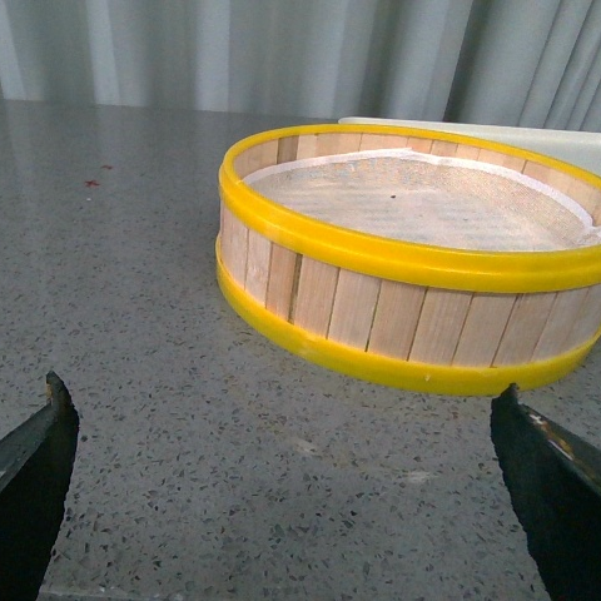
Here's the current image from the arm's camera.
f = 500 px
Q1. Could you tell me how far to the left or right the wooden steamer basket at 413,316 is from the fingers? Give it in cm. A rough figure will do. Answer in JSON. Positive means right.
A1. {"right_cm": 6}

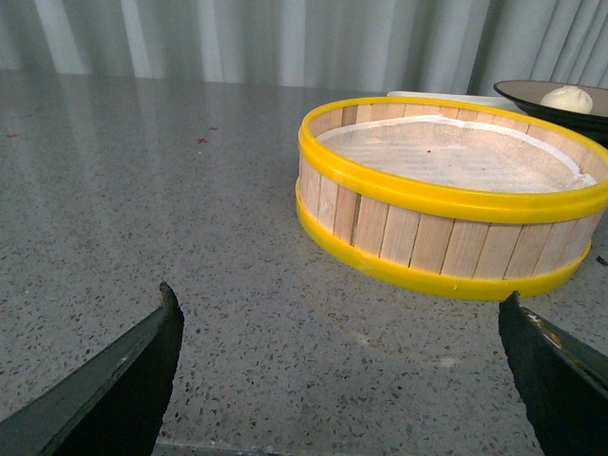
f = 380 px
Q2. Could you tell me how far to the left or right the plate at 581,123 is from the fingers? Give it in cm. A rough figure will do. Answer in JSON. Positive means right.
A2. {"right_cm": 25}

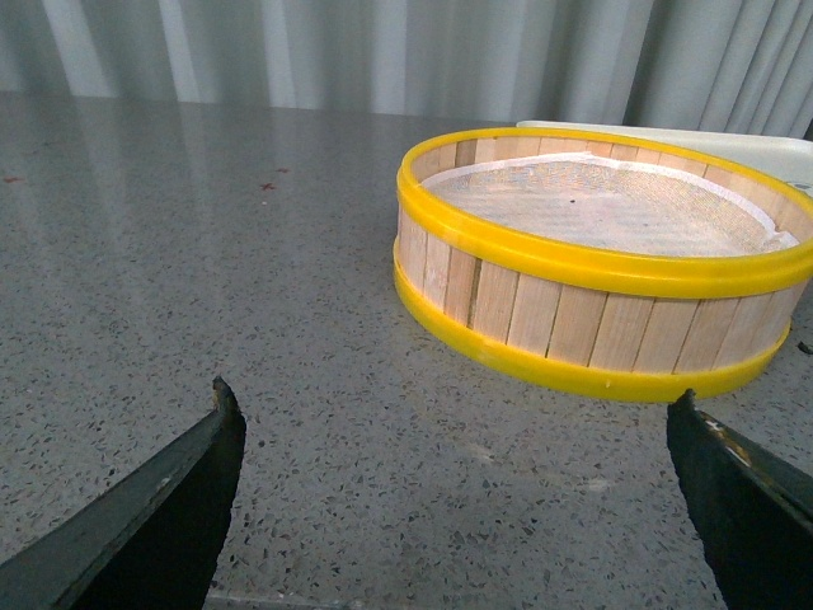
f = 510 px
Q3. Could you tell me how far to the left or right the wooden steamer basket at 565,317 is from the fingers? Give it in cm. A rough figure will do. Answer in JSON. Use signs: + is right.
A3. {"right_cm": 6}

